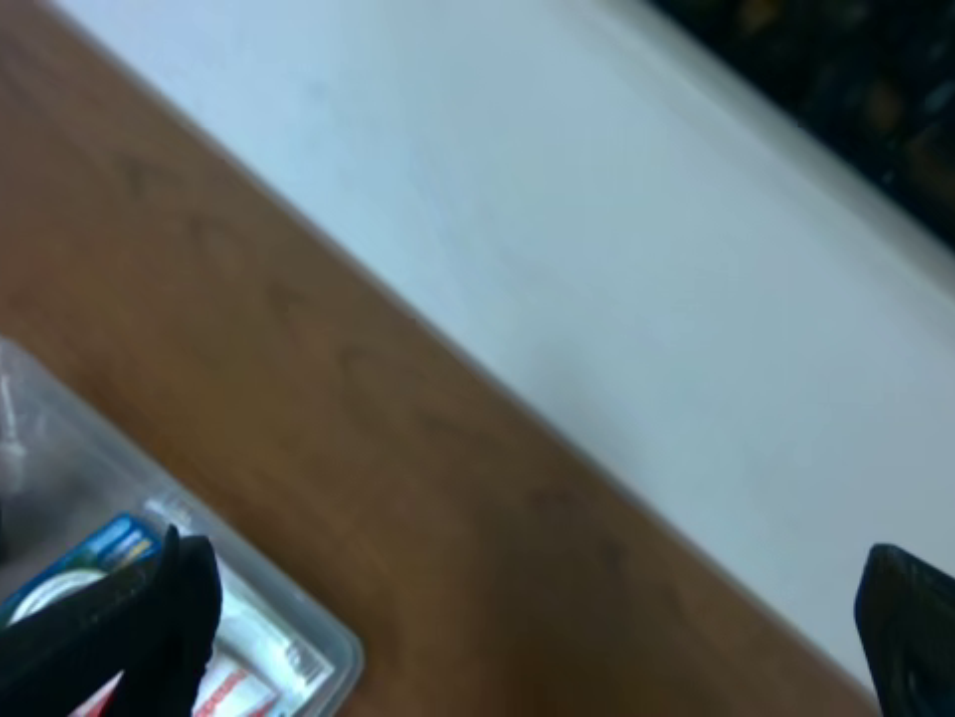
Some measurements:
Laterally, the blue patch packet lies away from the gripper tips by twenty-eight centimetres left.
In the pointing direction, the distance still to close between the jaws and the blue patch packet is twenty-seven centimetres.
